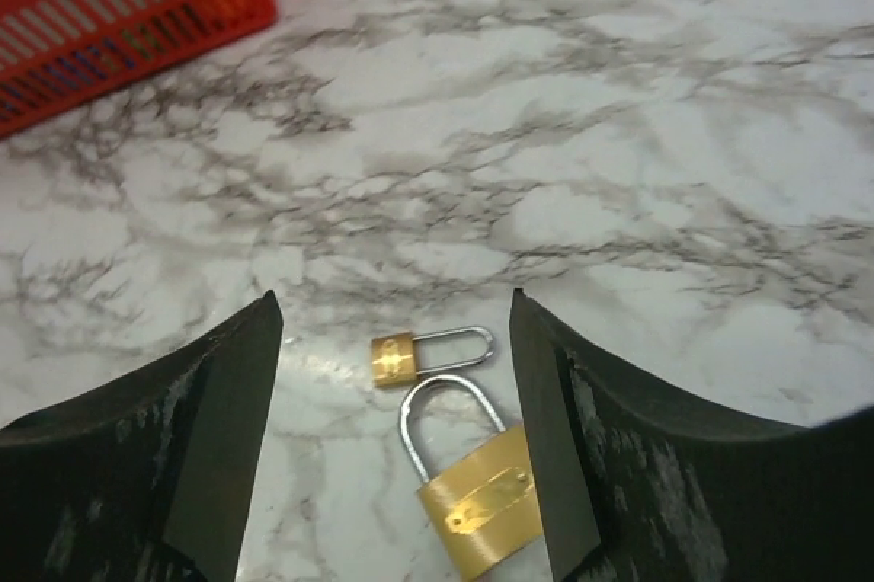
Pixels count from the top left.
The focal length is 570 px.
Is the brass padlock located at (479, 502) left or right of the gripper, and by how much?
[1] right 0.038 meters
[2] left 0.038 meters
[1]
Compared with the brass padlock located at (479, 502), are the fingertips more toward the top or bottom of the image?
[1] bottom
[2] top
[2]
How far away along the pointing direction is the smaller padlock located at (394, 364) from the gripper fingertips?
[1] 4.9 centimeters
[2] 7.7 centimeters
[2]
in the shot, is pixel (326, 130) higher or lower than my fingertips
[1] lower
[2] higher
[2]
